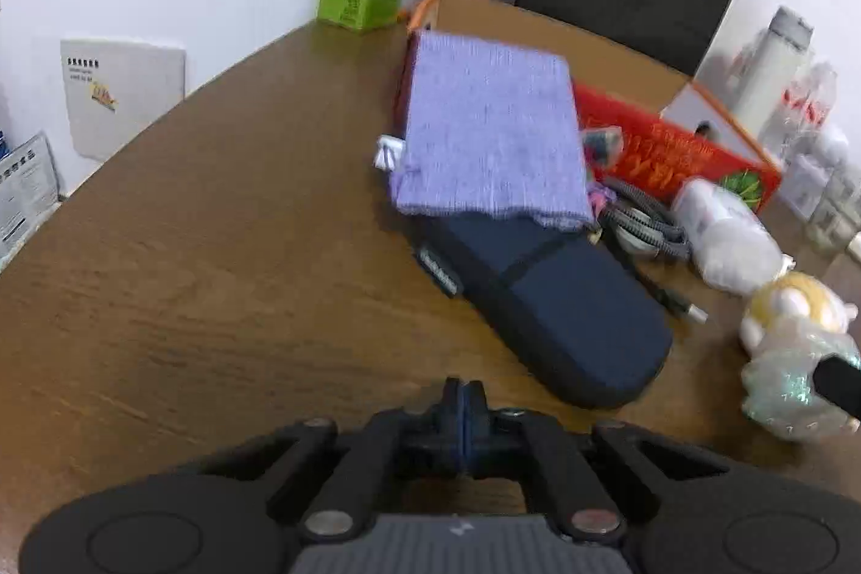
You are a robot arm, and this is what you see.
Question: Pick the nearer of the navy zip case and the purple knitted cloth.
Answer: the navy zip case

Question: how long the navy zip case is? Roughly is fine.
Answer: approx. 10 cm

